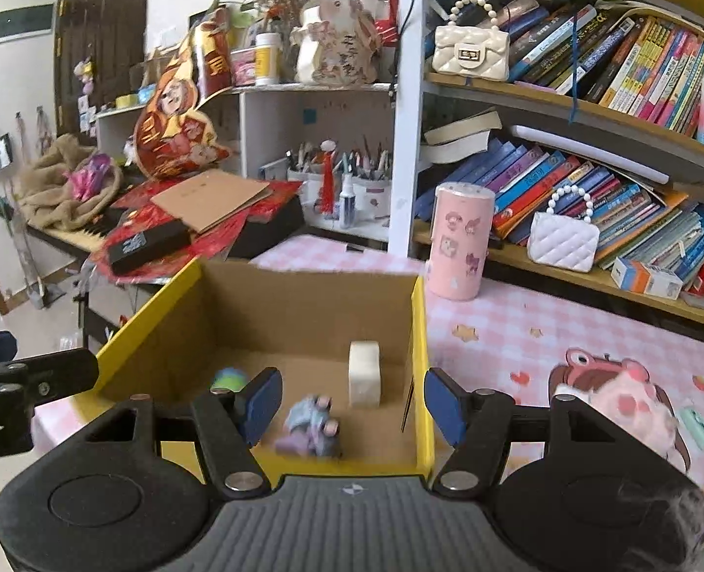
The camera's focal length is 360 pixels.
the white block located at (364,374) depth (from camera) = 342 mm
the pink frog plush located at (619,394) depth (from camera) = 271 mm
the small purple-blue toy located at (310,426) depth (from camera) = 286 mm
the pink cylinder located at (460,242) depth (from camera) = 505 mm
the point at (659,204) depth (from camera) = 489 mm
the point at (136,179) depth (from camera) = 968 mm
